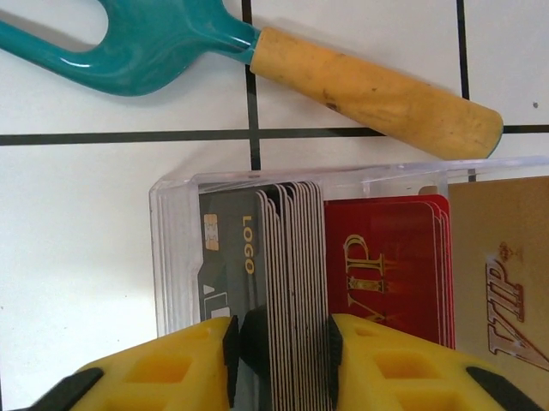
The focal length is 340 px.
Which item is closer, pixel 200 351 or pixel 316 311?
pixel 200 351

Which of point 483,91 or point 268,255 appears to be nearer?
point 268,255

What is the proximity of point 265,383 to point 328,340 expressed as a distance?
0.067 ft

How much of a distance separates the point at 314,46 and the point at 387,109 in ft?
0.117

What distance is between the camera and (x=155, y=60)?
0.403ft

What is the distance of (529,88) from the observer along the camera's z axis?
0.162 metres

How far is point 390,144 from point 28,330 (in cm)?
16.1

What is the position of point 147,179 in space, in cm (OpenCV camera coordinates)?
(-4.9, -1.1, 13.0)

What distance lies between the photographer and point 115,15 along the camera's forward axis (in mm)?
122

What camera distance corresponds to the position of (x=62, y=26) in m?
0.124

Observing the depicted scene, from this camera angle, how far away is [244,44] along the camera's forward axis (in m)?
0.124

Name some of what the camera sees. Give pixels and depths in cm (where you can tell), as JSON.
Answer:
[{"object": "clear box", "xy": [171, 258]}, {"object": "grey credit cards", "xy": [292, 258], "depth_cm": 9.0}]

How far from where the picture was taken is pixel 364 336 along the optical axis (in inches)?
2.99

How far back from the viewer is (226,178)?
13.5cm

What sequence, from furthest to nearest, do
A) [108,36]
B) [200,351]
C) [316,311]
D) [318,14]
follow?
[318,14] → [108,36] → [316,311] → [200,351]

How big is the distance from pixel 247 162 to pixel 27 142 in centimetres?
8.1

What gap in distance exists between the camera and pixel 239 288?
98mm

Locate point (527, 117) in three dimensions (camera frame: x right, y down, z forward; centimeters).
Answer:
(12.2, -4.4, 16.2)
